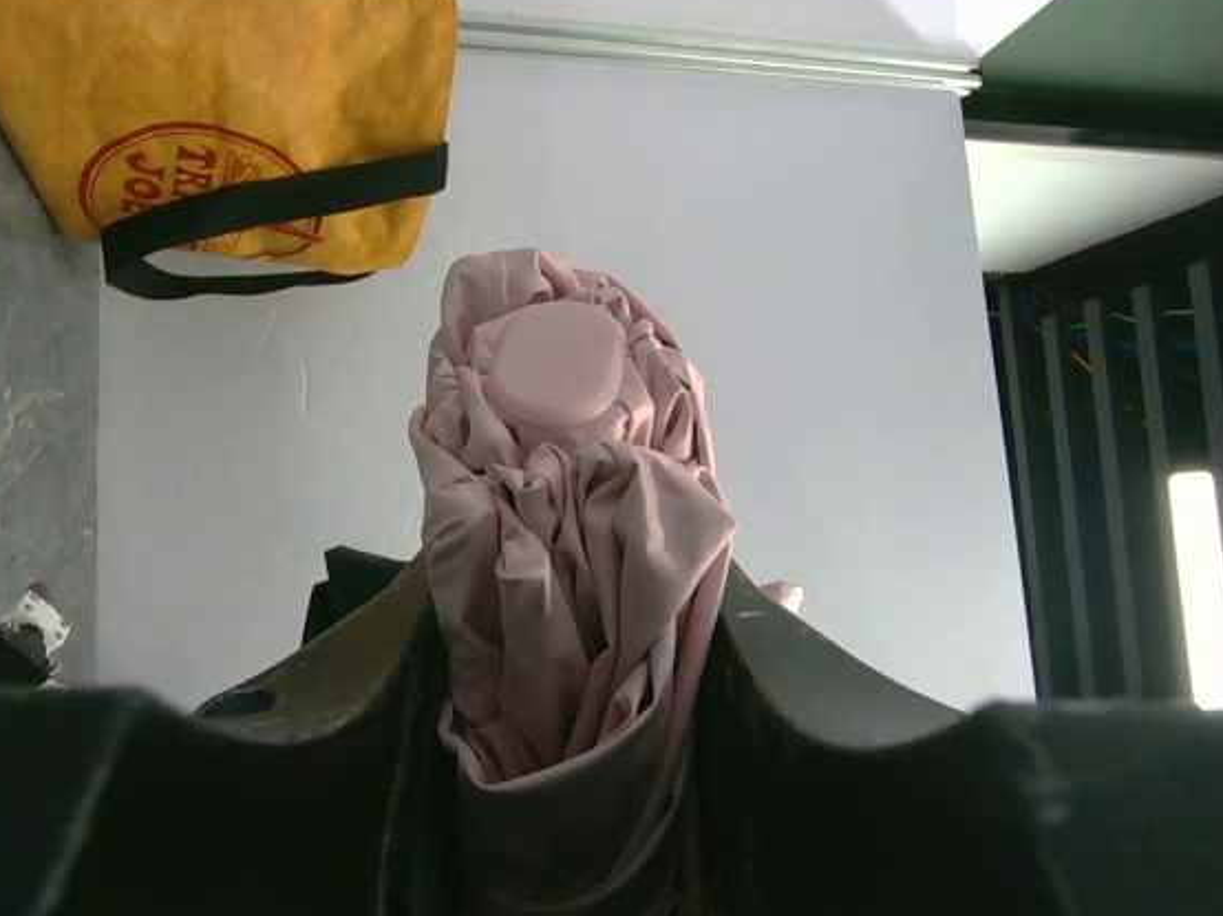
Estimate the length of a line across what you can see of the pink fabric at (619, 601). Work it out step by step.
Actual span ≈ 3.1 cm
Endpoints: (441, 620), (720, 591)
Span in the image = √((720 - 441)² + (620 - 591)²) = 281 px
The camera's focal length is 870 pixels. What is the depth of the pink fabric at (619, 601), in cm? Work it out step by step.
Distance from the camera = focal length × actual span / span in the image = 870 × 3.1 / 281 = 9.6 cm
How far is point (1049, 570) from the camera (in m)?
2.387
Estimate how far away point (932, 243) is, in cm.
98.3
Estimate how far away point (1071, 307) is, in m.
2.273
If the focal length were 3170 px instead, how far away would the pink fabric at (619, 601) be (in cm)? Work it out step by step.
Distance from the camera = focal length × actual span / span in the image = 3170 × 3.1 / 281 = 35.0 cm
